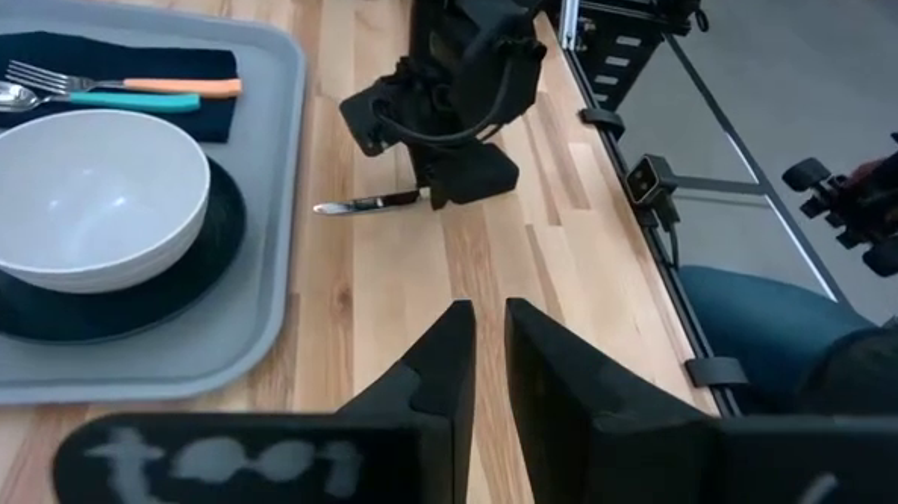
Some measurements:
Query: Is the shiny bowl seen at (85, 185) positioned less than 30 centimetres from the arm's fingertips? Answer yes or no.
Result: no
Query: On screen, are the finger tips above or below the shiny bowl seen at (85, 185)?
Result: below
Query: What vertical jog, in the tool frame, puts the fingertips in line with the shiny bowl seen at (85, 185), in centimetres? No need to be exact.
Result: down: 4
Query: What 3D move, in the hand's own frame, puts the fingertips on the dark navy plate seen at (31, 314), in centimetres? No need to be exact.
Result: left: 29, down: 10 and forward: 19
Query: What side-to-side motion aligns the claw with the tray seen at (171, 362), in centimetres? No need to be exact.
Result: left: 21
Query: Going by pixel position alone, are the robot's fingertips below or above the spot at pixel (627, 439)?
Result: above
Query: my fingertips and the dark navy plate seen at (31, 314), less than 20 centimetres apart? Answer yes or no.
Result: no
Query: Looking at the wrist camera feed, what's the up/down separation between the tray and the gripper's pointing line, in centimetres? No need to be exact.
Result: down: 15
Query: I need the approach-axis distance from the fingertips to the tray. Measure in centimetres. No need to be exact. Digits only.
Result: 20
